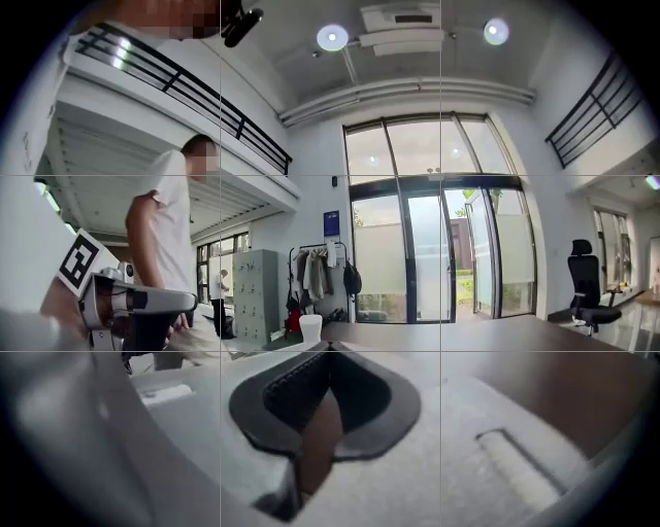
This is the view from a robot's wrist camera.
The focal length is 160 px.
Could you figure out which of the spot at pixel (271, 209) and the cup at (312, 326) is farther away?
the spot at pixel (271, 209)
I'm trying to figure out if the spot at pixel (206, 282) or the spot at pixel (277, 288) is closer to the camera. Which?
the spot at pixel (277, 288)
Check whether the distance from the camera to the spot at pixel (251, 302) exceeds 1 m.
yes
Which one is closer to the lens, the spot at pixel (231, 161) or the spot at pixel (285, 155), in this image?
the spot at pixel (231, 161)
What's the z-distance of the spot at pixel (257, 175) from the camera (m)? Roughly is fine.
2.0 m
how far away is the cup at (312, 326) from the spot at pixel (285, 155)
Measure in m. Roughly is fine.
3.6 m
